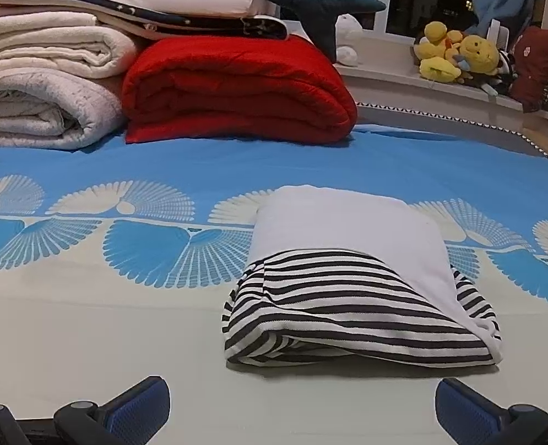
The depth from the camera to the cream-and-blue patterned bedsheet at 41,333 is 400 millimeters.
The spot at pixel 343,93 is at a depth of 972 millimeters.
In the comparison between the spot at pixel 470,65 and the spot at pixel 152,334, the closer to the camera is the spot at pixel 152,334.
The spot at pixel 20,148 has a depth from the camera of 905 millimeters.
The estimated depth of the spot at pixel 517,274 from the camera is 553 millimeters.
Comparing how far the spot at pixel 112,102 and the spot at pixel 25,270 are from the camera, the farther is the spot at pixel 112,102.
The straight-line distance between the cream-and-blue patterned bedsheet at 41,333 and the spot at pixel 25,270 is 147 millimeters.
